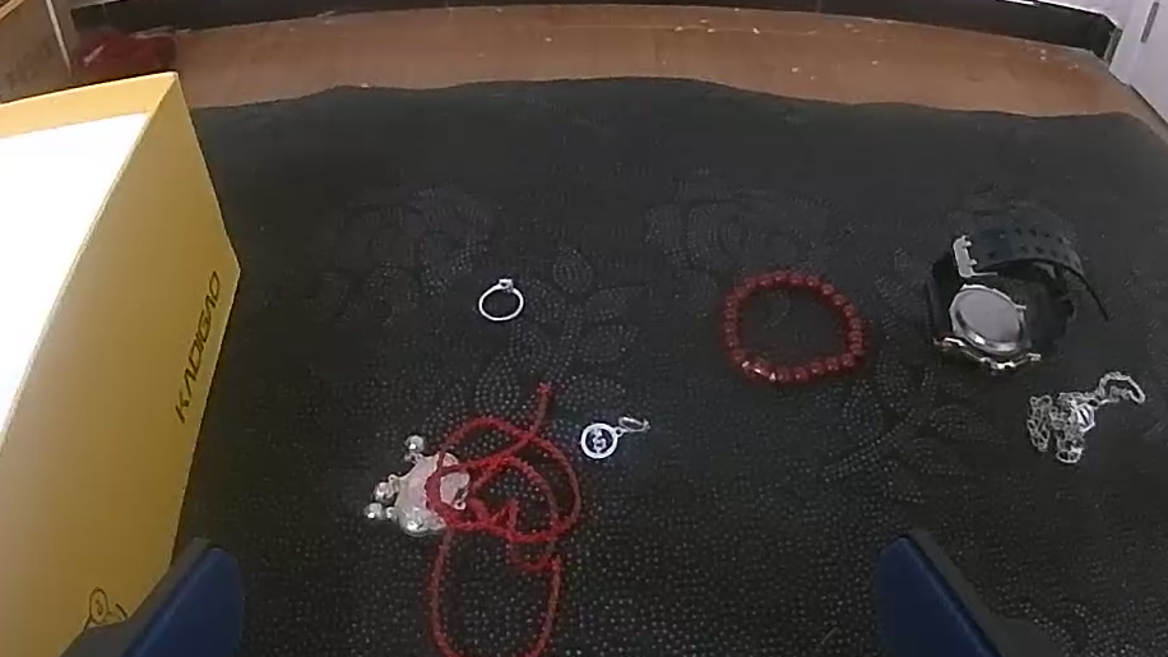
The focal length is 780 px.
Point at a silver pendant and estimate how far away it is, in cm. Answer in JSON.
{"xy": [403, 503], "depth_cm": 26.6}
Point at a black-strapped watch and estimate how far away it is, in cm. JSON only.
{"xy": [1019, 255], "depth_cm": 27.0}
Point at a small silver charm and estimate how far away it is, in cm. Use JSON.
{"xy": [1061, 421], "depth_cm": 28.5}
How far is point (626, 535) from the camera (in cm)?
25.9
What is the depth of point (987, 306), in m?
0.304
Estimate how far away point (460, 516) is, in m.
0.264
